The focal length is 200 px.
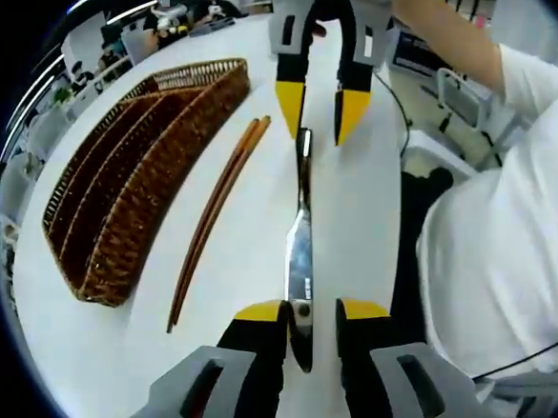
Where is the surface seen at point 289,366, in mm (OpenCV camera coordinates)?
(4, 103, 103)

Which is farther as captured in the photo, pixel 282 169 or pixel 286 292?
pixel 282 169

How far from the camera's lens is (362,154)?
0.186 meters

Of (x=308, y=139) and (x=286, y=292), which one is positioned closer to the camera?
(x=286, y=292)

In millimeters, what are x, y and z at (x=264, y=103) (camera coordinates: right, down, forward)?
(-22, -141, 243)

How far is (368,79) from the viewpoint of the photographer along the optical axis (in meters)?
0.115

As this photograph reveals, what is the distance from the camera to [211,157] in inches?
7.83

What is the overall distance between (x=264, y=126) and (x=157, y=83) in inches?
11.92

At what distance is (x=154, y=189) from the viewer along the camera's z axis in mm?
157

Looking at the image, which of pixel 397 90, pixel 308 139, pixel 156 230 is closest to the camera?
pixel 156 230

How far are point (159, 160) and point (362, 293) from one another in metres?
0.197

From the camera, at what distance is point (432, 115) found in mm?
1190

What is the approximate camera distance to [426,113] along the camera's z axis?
1203 mm

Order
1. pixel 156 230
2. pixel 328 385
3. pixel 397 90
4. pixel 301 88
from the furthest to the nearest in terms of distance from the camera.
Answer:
1. pixel 397 90
2. pixel 156 230
3. pixel 301 88
4. pixel 328 385

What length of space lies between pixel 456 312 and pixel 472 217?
4.18 inches

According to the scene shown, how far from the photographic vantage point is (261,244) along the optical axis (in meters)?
0.148

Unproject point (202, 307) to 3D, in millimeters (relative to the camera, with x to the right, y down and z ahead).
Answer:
(-57, 70, 127)

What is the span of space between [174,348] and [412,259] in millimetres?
303

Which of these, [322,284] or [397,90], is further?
[397,90]

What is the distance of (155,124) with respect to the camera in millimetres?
211

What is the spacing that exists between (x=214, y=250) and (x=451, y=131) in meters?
1.816

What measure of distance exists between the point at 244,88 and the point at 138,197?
20.4 cm

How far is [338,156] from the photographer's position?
0.186 m
